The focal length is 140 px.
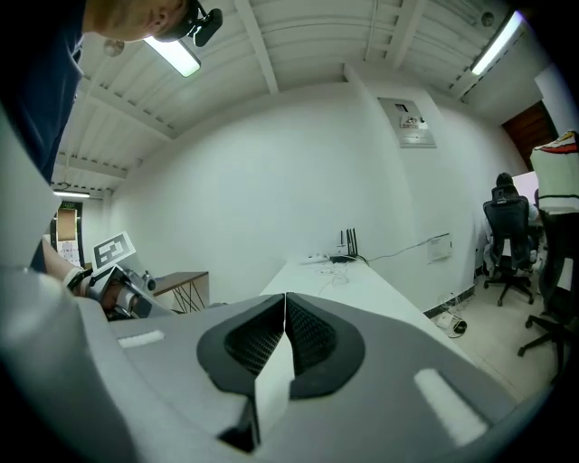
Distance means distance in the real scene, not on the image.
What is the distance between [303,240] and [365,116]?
1409 mm

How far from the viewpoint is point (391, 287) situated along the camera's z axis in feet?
1.459

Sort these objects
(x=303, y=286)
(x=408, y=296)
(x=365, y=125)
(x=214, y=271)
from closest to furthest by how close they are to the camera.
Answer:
(x=303, y=286)
(x=408, y=296)
(x=365, y=125)
(x=214, y=271)

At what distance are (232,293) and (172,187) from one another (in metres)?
1.600

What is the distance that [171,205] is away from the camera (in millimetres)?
1503

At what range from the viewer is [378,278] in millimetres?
545

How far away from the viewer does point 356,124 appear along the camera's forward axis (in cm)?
107.6

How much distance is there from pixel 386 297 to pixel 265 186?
3.979 ft

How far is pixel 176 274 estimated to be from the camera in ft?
4.411

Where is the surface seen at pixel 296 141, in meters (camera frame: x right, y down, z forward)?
(0.088, -0.828, 1.202)

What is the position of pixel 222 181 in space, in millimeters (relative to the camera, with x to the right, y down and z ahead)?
(-698, -490, 1353)

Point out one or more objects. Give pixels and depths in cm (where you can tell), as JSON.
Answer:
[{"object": "person", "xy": [554, 195]}, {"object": "table", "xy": [362, 282], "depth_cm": 56.1}]

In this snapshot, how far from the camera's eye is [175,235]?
4.860 feet

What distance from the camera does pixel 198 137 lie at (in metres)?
1.445

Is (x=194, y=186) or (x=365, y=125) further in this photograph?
(x=194, y=186)

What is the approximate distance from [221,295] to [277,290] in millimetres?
1076

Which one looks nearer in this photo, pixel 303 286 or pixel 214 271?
pixel 303 286

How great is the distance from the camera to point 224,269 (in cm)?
135.0
